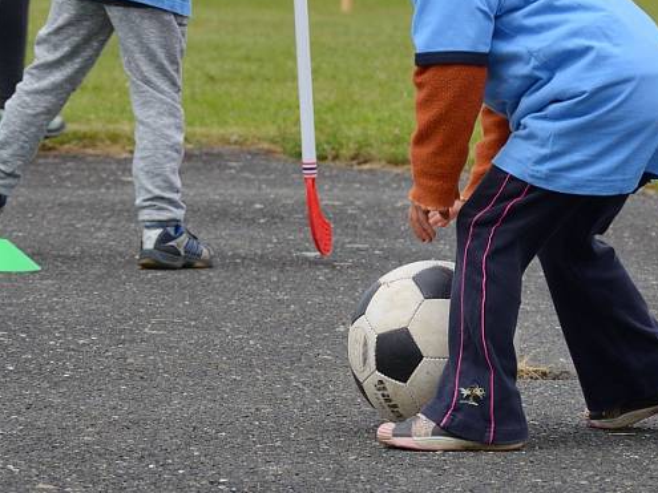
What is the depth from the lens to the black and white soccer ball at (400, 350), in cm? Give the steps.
Edge pixels: (404, 264), (393, 420)
Actual size across the line of sight ≈ 33.1 cm
Size in the image = √((404 - 393)² + (420 - 264)²) = 156 px
Focal length ≈ 3020 px
Distance from the camera = focal length × actual size / size in the image = 3020 × 33.1 / 156 = 640.8 cm
